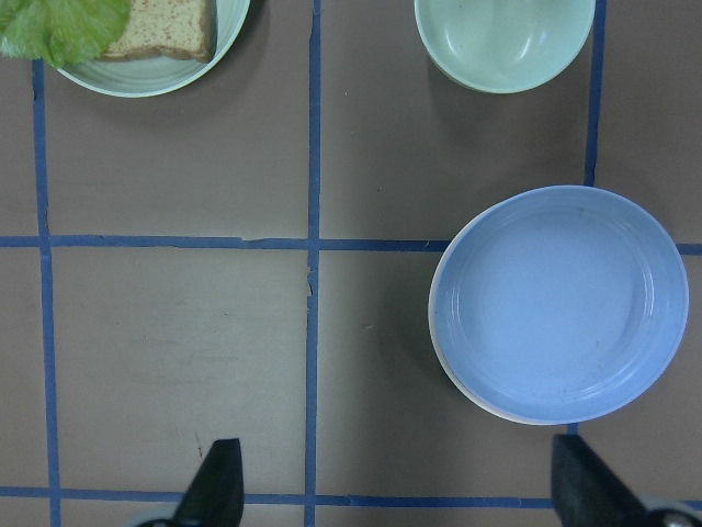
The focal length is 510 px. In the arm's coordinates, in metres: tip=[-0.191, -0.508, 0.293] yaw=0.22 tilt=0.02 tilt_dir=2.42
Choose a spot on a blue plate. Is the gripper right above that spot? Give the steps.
Blue plate: at (559, 299)
Spot straight below the gripper: (372, 299)
Offset right in the picture ~ 0.167 m
Offset up in the picture ~ 0.000 m
Picture right, in the arm's axes = (cos(yaw), sin(yaw)) = (cos(0.22), sin(0.22)) = (0.976, 0.218)
Picture up, in the arm's axes = (-sin(yaw), cos(yaw)) = (-0.218, 0.976)
Move = offset right * picture right + offset up * picture up = 0.167 * (0.976, 0.218) + 0.000 * (-0.218, 0.976) = (0.163, 0.036) m
New position = tip + move = (-0.191, -0.508) + (0.163, 0.036) = (-0.028, -0.472) m
Length of the move = sqrt(0.163**2 + 0.036**2) = 0.167 m
Lined up (within 0.02 m)? 0.167 >= 0.02, so no
